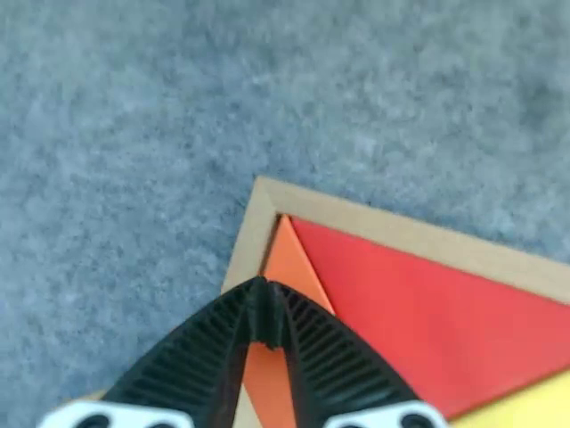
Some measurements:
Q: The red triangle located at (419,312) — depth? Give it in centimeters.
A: 11.4
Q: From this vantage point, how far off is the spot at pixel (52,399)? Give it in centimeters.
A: 14.6
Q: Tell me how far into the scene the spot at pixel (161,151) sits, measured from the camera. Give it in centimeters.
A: 14.5
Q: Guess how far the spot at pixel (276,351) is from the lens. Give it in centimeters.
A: 11.9
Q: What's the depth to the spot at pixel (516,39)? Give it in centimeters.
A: 12.3
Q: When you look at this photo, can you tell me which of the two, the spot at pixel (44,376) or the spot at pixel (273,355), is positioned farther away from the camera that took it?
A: spot at pixel (44,376)
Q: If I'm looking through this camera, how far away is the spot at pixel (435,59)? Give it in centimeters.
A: 12.8
